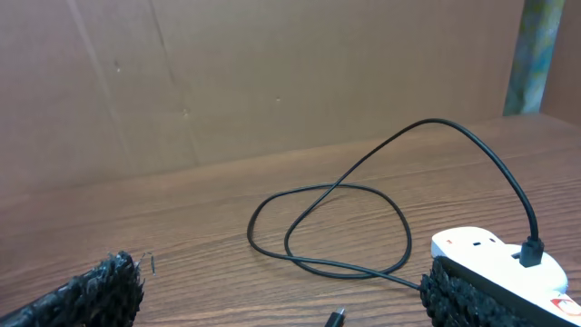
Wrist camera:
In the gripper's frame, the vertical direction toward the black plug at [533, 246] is down.
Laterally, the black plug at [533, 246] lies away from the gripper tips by 12.5 cm to the right.
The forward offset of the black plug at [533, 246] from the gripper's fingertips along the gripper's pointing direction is 4.6 cm.
